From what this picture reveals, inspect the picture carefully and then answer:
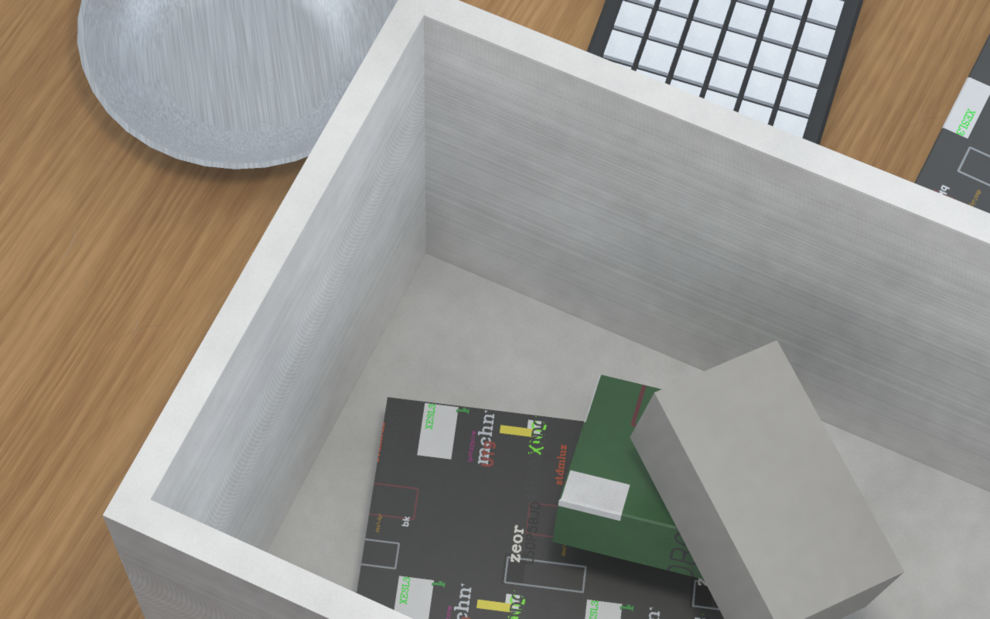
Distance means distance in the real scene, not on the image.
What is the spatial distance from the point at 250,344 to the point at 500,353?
0.243 meters

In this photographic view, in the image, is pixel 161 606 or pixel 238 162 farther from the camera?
pixel 238 162

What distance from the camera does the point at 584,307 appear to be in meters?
1.055

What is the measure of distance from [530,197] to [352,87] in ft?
0.458

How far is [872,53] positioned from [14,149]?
453 millimetres

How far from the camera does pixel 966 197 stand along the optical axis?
104.6 centimetres

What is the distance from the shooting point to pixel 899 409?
1001mm

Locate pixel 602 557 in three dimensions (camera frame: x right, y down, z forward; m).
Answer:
(0.050, 0.114, 0.985)

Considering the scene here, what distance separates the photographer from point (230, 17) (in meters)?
1.137

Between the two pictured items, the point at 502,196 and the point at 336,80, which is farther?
the point at 336,80

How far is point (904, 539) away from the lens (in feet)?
3.352

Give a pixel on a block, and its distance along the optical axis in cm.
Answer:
[762,493], 87.6 cm

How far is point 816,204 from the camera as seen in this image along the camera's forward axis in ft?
2.880

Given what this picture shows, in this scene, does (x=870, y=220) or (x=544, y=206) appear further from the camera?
(x=544, y=206)

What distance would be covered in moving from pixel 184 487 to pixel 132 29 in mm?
370

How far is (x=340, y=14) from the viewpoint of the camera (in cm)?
113.6

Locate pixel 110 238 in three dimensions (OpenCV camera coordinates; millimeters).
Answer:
(-194, -36, 1084)

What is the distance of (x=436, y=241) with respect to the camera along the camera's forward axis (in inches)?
41.86
